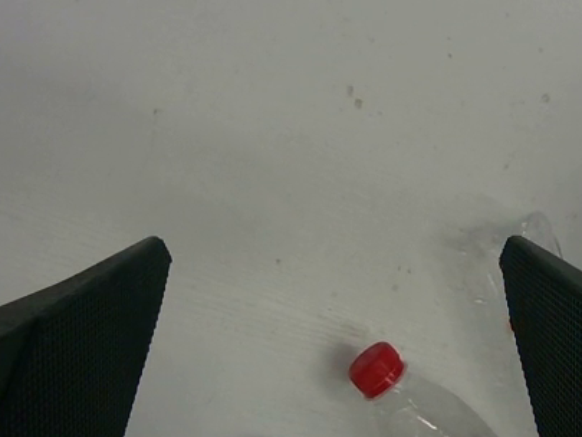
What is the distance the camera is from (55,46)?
361 mm

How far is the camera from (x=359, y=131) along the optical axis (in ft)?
1.329

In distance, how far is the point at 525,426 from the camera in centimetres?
39.3

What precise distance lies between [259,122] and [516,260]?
28.0 cm

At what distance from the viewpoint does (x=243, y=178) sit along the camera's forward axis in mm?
376

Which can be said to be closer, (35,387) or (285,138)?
(35,387)

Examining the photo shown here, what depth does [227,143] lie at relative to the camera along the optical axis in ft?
1.240

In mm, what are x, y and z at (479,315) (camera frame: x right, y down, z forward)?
(138, 71, 401)

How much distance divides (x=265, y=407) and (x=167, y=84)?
0.704 ft

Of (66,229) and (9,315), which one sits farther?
(66,229)

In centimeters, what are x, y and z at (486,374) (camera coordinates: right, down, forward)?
(14.0, 11.2, 39.3)

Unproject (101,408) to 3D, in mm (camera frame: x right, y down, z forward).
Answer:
(-37, 37, 118)

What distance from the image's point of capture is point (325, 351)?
36.7cm

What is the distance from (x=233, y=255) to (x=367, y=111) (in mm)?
145

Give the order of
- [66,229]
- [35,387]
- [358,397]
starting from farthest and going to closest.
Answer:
[358,397], [66,229], [35,387]

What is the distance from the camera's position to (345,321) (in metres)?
0.375

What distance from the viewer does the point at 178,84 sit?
37.7 cm

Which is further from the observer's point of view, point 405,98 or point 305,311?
point 405,98

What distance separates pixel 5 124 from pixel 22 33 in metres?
0.060

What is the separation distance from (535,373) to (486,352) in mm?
300

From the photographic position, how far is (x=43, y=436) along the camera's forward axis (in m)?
0.098

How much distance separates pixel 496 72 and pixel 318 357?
276 millimetres

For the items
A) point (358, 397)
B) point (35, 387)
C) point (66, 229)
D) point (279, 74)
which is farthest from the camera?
point (279, 74)
